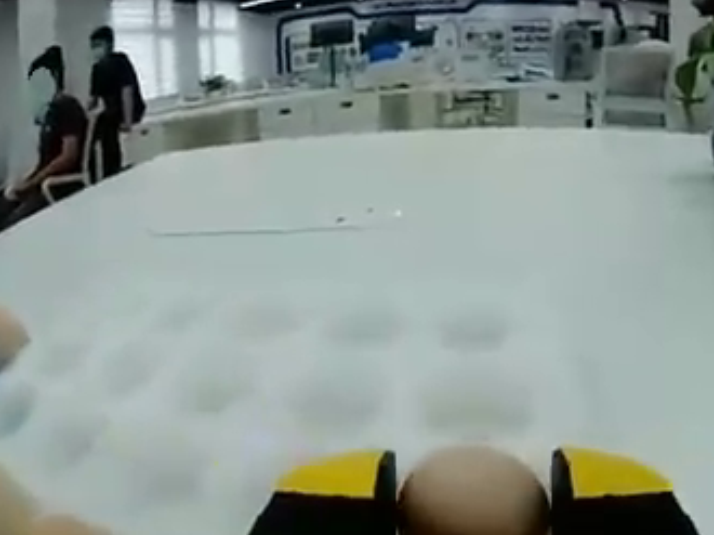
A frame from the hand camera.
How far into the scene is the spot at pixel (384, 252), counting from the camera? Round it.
37 centimetres.
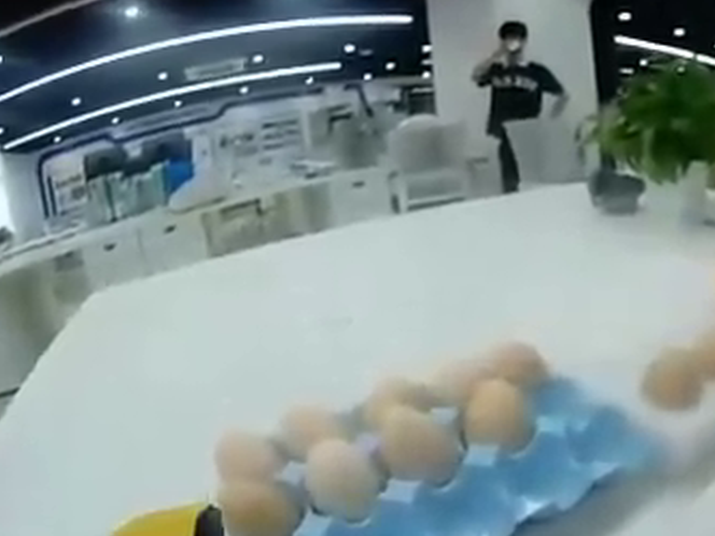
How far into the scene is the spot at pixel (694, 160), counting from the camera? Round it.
67 centimetres.
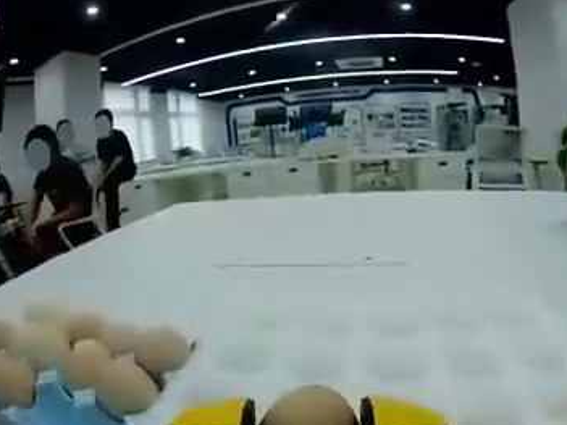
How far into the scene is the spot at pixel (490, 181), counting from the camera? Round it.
239 centimetres.
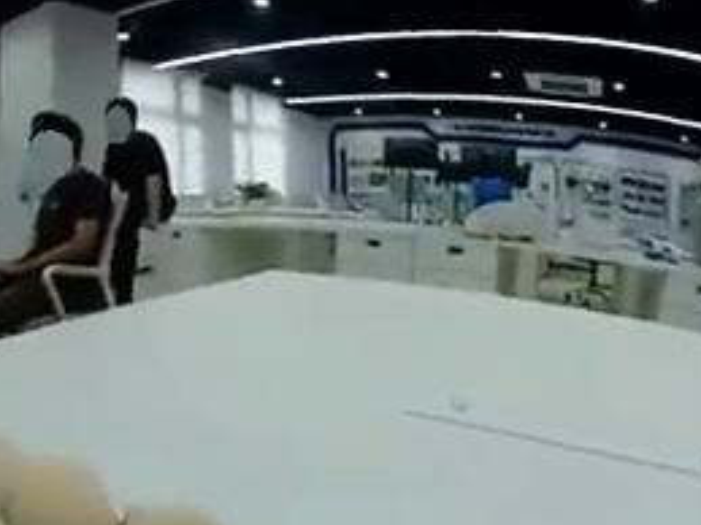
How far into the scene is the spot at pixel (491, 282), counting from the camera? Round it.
259 centimetres.
